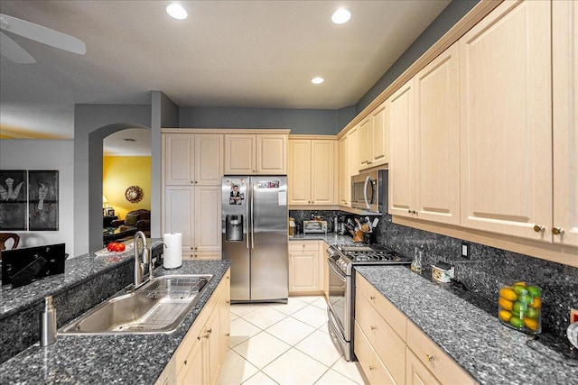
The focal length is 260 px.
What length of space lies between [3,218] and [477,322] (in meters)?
7.63

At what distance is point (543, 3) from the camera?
0.95 meters

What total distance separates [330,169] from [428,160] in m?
2.33

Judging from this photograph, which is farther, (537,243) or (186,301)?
(186,301)

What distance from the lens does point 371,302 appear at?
1902 mm

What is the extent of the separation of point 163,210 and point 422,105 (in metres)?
3.21

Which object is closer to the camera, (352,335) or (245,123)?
(352,335)

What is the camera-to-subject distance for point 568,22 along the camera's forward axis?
34.3 inches

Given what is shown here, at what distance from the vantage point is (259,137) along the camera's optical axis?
3598 mm

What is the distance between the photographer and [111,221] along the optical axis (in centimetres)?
774

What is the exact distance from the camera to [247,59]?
2674 millimetres

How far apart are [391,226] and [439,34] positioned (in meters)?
1.83

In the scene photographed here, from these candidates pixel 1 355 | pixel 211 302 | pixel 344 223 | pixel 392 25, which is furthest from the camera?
pixel 344 223

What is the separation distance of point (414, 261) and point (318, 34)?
6.90 ft

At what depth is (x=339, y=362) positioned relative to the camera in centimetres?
233

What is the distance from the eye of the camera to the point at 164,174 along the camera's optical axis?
11.5 ft

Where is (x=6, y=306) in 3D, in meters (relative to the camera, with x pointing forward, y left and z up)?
(1.05, 1.13, -0.45)

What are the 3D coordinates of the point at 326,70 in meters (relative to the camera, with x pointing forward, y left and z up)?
(2.93, -0.42, 1.36)

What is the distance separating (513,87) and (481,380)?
1125mm

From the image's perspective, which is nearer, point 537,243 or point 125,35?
point 537,243

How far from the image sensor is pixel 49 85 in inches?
133

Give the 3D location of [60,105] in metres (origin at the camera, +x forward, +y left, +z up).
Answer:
(4.16, 3.63, 1.38)

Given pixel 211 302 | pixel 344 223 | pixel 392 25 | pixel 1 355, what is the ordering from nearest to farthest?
pixel 1 355 < pixel 211 302 < pixel 392 25 < pixel 344 223
